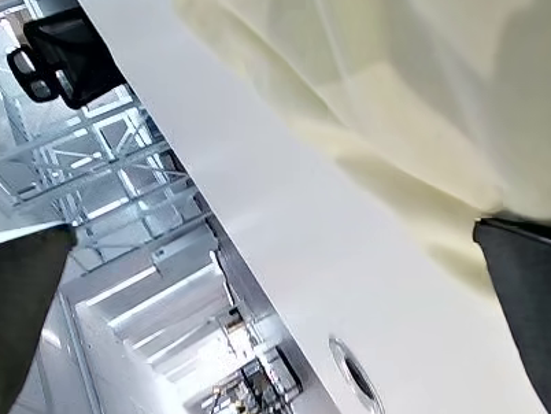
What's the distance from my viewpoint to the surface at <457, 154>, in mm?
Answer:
92
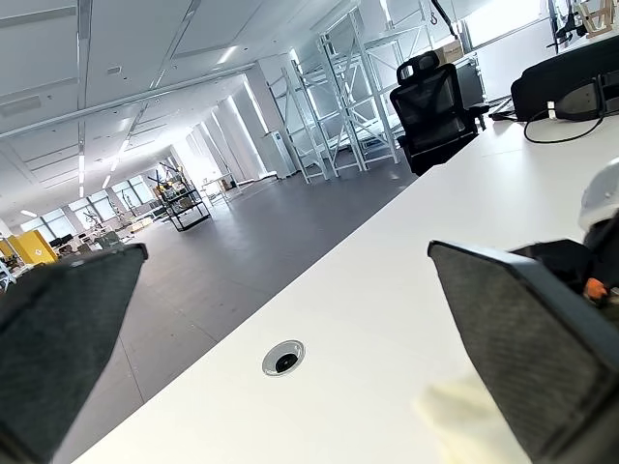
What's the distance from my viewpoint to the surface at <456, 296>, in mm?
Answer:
78
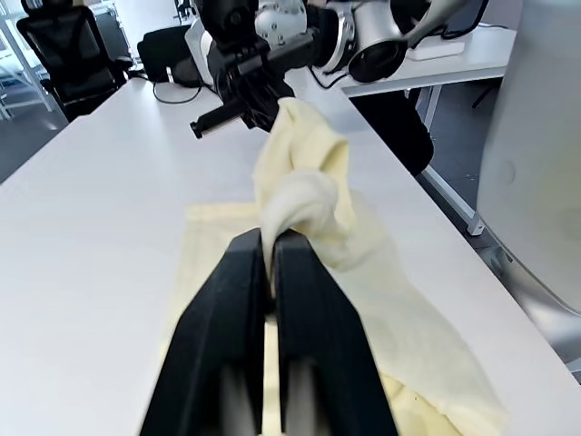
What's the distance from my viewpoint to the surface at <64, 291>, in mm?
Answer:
328
